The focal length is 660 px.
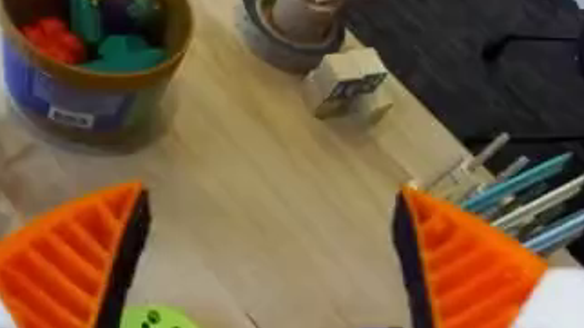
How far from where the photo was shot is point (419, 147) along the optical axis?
0.68m

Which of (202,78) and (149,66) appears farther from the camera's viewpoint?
(202,78)

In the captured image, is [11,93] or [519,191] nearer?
[11,93]

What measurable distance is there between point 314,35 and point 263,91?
0.270 feet

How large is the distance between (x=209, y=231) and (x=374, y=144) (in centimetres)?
20.8

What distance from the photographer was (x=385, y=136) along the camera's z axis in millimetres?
665

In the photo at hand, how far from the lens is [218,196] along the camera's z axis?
0.55 m

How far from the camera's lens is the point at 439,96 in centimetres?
227.8

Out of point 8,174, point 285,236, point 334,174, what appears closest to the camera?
point 8,174

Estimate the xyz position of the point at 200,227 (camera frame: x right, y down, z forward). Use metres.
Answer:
(-0.073, 0.051, 0.524)

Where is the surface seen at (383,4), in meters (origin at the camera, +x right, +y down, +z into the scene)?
(0.331, -0.583, 2.470)

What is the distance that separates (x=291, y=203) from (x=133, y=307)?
0.585ft

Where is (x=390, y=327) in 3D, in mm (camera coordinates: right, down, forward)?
(79, 132, 541)

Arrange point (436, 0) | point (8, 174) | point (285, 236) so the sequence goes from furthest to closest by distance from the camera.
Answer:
point (436, 0) → point (285, 236) → point (8, 174)

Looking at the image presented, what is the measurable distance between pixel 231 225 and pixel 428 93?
6.000ft

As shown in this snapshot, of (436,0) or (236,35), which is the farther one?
(436,0)

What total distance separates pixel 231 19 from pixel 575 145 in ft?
6.33

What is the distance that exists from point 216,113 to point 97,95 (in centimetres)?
15.4

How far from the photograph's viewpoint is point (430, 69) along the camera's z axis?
92.43 inches

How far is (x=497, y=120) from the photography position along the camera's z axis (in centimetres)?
232.4

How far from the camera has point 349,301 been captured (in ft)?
1.77

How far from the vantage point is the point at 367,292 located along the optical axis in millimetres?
551

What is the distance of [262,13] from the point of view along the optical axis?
0.67 metres
